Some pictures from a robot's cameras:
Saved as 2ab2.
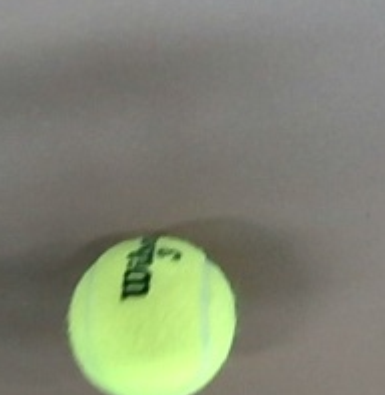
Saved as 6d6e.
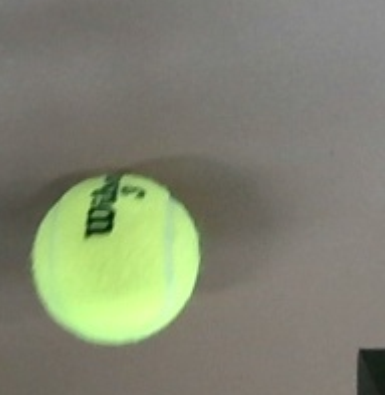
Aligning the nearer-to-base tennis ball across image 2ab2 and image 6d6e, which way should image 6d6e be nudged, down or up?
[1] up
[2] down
[2]
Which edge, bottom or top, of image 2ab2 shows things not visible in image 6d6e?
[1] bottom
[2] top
[2]
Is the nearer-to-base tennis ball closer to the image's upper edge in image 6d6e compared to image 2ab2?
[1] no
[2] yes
[2]
